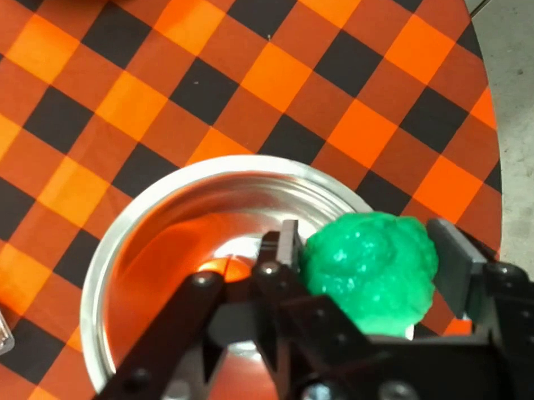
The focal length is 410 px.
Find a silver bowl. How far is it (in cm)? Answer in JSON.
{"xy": [197, 220], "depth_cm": 29.8}
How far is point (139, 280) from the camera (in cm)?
28.2
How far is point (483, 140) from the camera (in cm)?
32.9
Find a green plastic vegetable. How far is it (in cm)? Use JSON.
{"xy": [371, 257], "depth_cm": 13.7}
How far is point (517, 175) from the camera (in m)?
1.117
